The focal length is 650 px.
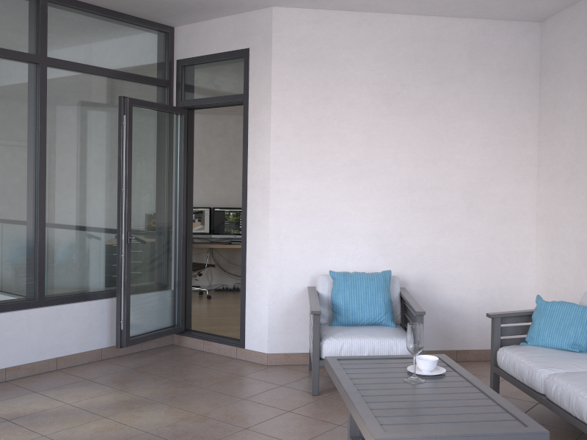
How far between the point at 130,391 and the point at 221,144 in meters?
5.87

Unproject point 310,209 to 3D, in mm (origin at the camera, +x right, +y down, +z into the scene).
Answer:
(142, -87, 5306)

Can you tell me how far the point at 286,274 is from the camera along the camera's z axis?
531cm

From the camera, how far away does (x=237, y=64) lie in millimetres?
5505

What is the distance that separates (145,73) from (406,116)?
7.58 feet

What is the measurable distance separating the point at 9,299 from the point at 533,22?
4.75m

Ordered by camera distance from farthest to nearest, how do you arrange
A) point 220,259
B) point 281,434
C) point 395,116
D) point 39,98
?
1. point 220,259
2. point 395,116
3. point 39,98
4. point 281,434

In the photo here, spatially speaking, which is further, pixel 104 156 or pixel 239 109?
pixel 239 109

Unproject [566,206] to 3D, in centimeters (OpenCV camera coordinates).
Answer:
(214, -11, 500)

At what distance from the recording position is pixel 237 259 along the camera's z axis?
33.1ft

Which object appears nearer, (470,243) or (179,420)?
(179,420)

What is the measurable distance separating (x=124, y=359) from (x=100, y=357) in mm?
187

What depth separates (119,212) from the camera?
5284 millimetres

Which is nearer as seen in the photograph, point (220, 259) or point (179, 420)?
point (179, 420)

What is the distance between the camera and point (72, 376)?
4.99 meters

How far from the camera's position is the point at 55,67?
16.8ft

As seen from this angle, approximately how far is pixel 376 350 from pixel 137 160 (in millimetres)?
2488

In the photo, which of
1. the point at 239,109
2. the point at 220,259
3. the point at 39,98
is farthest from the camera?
the point at 220,259

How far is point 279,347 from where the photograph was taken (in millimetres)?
5324

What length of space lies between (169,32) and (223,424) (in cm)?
359

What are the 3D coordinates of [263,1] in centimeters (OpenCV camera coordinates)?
(-24, -171, 507)

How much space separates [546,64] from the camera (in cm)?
534

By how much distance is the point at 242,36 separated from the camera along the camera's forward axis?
17.8ft
